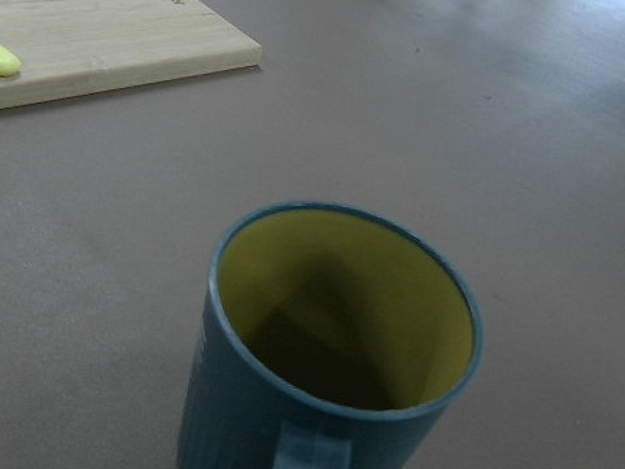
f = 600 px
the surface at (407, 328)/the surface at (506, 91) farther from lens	surface at (506, 91)
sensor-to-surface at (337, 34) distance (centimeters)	59.1
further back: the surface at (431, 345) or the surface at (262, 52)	surface at (262, 52)
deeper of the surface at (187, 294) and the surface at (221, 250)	surface at (187, 294)
